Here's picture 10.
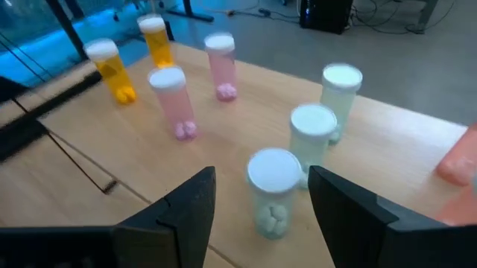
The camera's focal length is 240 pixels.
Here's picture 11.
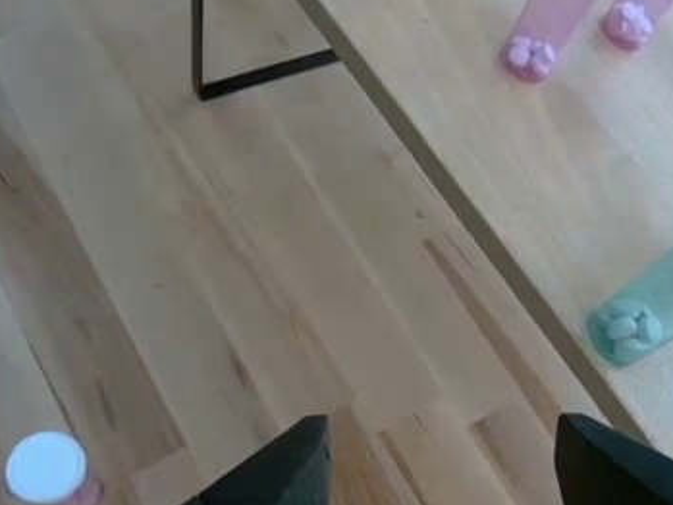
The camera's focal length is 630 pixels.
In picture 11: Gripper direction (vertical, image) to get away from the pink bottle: down.
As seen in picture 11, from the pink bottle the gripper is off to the left.
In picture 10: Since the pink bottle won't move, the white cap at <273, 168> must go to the left in the image to meet it.
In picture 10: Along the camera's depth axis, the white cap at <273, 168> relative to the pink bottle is closer.
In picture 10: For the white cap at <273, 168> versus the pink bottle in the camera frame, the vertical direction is down.
